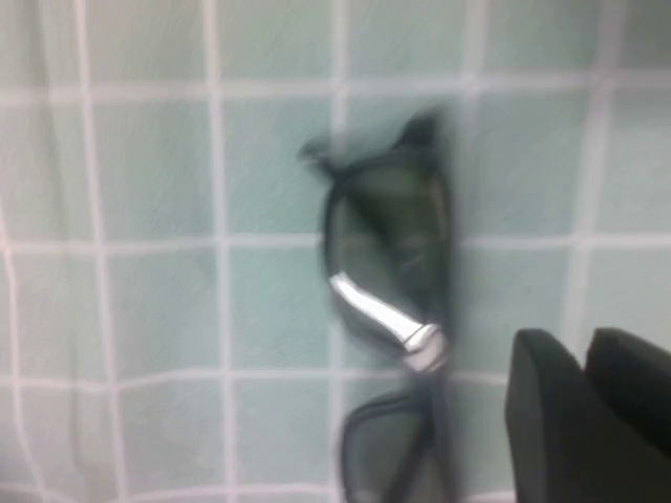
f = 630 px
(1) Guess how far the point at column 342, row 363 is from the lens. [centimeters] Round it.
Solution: about 24cm
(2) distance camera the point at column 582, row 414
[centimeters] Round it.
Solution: about 8cm
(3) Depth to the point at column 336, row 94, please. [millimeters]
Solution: about 211mm
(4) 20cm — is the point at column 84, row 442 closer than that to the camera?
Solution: no
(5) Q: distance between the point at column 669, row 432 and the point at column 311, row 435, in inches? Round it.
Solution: about 7in
